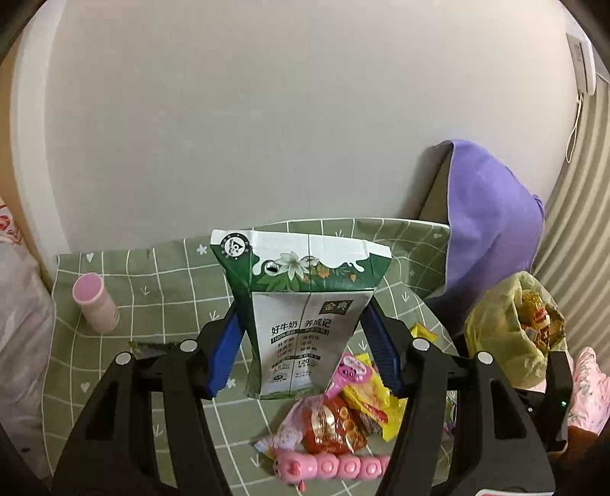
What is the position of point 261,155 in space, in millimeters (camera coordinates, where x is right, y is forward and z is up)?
(-48, 261, 106)

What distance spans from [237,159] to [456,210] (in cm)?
35.9

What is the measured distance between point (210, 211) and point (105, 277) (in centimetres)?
18.7

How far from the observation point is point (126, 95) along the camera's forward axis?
15.4 centimetres

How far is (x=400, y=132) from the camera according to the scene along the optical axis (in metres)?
0.301

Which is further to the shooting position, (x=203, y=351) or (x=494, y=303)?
(x=494, y=303)

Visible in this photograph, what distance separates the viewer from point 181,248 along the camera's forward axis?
28.8cm

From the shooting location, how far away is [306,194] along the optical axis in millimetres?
318

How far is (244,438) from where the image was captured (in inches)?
6.91

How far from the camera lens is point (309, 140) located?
0.270 metres

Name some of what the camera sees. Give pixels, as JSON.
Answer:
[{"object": "yellow trash bag", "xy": [515, 328]}]

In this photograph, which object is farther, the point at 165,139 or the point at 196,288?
the point at 196,288

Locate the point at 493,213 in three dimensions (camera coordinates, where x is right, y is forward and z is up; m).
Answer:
(0.373, 0.342, 0.062)

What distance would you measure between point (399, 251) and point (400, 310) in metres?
0.109

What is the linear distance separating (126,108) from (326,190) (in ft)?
0.923

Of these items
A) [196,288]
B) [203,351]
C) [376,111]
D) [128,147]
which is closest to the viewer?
[203,351]

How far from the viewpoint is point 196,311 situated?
11.28 inches

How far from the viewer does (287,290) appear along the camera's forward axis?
0.272 feet
